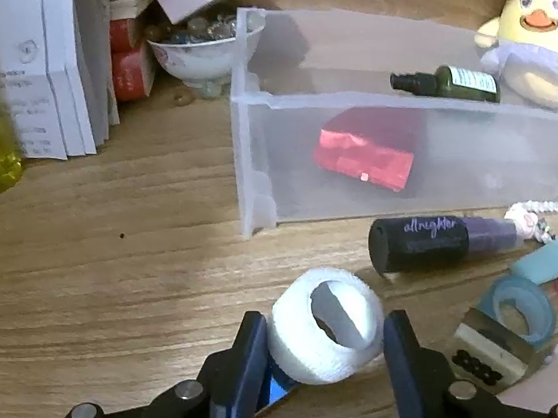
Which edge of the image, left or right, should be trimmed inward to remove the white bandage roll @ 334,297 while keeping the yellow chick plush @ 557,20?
left
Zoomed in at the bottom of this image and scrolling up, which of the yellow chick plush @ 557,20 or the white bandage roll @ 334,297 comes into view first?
the white bandage roll
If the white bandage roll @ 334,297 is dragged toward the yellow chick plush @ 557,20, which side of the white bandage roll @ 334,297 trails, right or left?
left
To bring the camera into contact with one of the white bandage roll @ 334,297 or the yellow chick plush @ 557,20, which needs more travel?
the yellow chick plush
